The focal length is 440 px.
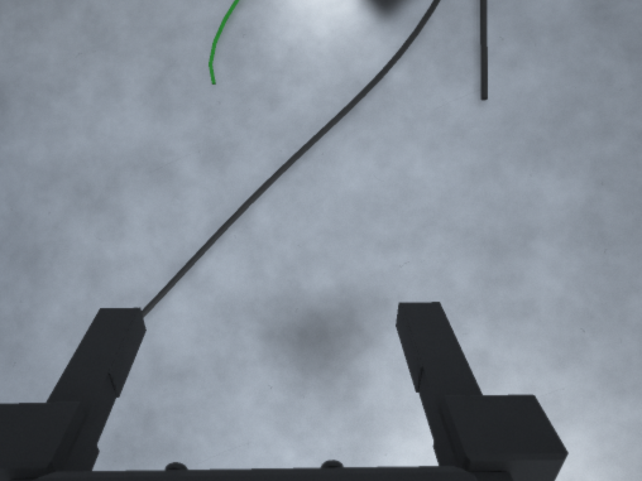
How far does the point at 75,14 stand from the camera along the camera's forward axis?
43.1 cm

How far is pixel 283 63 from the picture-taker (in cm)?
41.8

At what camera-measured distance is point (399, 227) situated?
397 millimetres

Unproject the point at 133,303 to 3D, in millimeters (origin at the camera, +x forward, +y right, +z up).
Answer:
(393, -172, -58)

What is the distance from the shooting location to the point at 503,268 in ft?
1.28

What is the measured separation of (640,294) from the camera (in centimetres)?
38.5

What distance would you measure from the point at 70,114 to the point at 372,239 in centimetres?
31.7

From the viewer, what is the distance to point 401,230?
0.40 m

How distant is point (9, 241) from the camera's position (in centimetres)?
40.3

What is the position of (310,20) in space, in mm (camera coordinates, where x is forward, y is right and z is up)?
(423, -11, 210)

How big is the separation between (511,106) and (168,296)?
0.35m

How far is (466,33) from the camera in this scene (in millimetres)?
417

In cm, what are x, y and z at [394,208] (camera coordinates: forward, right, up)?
(39.9, 6.5, 2.8)

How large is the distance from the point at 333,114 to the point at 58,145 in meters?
0.27

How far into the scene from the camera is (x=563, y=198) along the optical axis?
397 millimetres
